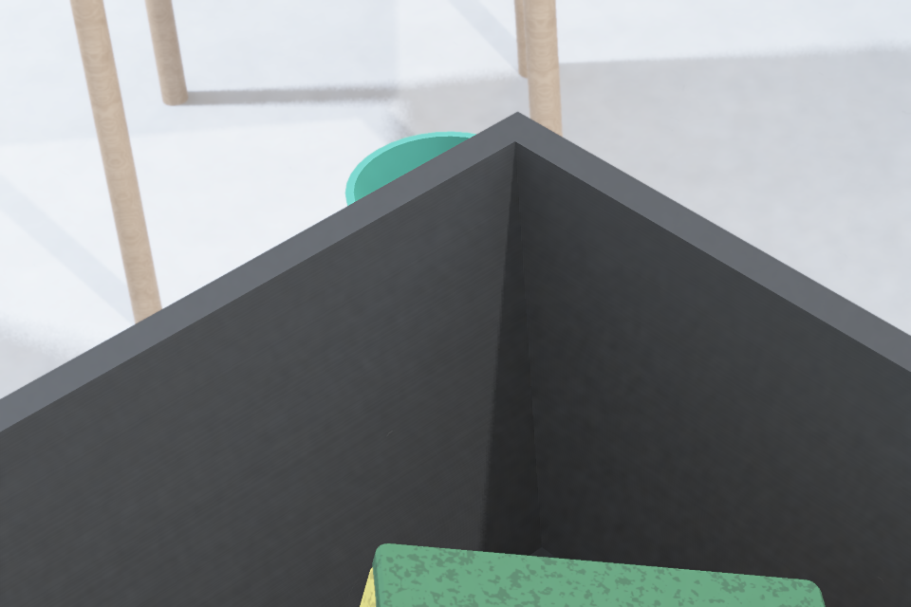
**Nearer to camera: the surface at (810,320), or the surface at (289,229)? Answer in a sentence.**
The surface at (810,320) sits closer.

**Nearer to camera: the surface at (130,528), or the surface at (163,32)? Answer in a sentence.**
The surface at (130,528) sits closer.

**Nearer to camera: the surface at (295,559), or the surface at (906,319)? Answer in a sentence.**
The surface at (295,559) sits closer.

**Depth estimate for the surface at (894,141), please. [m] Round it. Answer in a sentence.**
The depth is 2.3 m.

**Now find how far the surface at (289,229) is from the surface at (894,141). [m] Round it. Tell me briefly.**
Estimated: 0.6 m.

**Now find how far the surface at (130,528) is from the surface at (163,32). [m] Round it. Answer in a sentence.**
It comes to 1.8 m.

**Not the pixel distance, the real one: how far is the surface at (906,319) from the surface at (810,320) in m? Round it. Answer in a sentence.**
My estimate is 1.5 m.

